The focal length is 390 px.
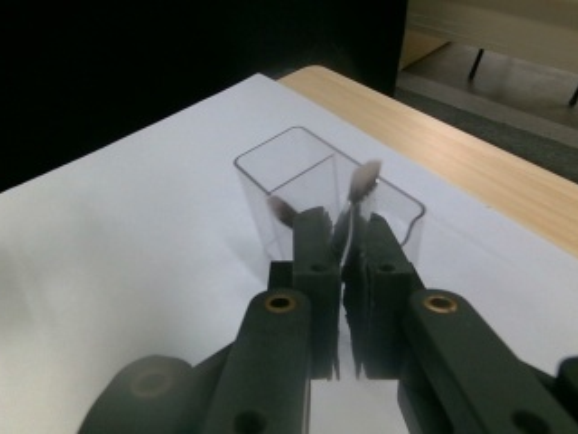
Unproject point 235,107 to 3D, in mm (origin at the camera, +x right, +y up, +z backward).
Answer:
(-71, 146, -526)

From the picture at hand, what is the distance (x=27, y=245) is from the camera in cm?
40.5

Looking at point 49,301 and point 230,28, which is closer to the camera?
point 49,301

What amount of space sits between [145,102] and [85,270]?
0.53 metres

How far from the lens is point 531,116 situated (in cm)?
147.1

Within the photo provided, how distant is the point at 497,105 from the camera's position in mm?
1552

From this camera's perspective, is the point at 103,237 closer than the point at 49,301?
No

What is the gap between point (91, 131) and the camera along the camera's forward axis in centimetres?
76.5

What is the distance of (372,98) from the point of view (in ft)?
1.74

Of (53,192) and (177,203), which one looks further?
(53,192)

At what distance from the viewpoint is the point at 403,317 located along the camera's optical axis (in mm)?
76

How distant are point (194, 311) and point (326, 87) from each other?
1.271 feet

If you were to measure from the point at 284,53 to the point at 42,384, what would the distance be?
2.814 feet

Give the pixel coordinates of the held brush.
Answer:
(356, 201)

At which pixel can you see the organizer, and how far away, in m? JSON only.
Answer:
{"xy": [316, 187], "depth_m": 0.284}

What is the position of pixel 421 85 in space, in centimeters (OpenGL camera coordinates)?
(59.6, 58.7, -173.5)

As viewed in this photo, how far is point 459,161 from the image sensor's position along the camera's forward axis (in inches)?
16.52

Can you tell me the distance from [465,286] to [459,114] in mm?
1453

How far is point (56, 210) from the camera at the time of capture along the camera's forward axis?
43.6 centimetres
